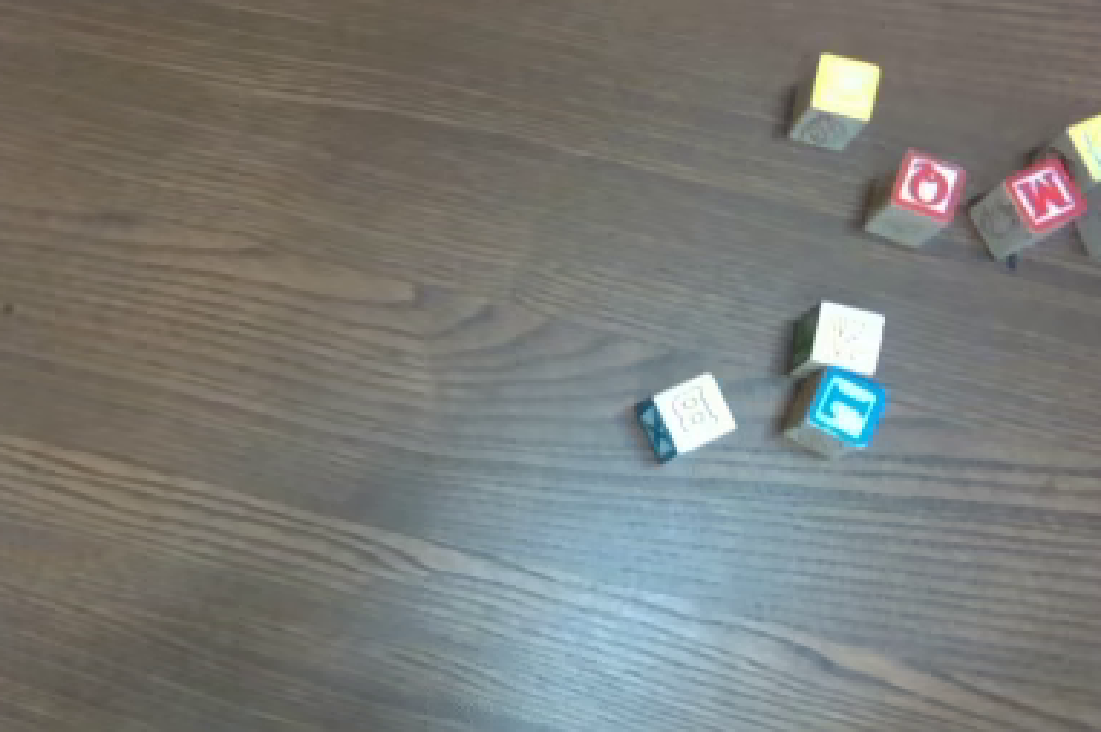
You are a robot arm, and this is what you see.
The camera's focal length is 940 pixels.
**Question:** Give me the width of the lettered block located at (837, 99), please.
(A) 0.036 m
(B) 0.065 m
**Answer:** (A)

**Question:** camera to the small pale block located at (684, 416) distance pls
(A) 0.428 m
(B) 0.227 m
(C) 0.064 m
(D) 0.120 m
**Answer:** (A)

**Question:** Give the depth of the lettered block located at (837, 99) relative to the camera.
(A) 0.805 m
(B) 0.252 m
(C) 0.141 m
(D) 0.450 m
**Answer:** (D)

